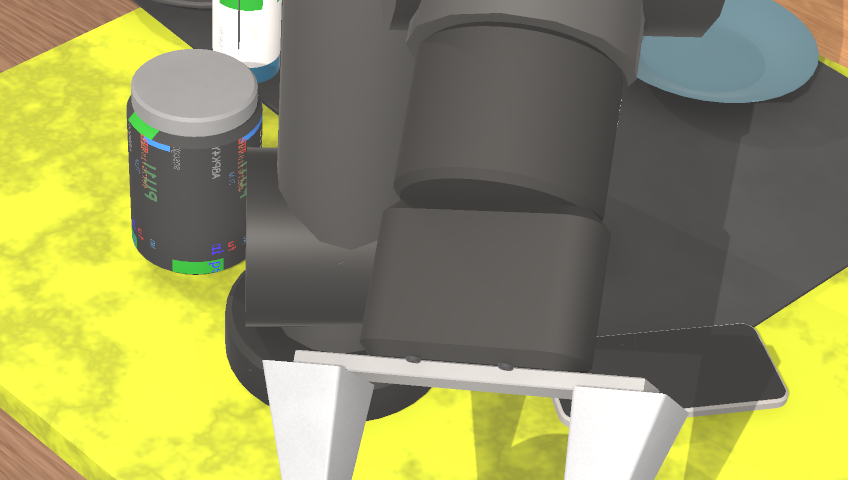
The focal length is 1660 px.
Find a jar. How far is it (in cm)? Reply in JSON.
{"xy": [191, 158], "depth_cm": 104.8}
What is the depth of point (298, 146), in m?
0.922
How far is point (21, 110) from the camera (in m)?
1.243
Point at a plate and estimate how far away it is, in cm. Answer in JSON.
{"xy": [734, 56], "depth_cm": 136.3}
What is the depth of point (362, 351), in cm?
102.6
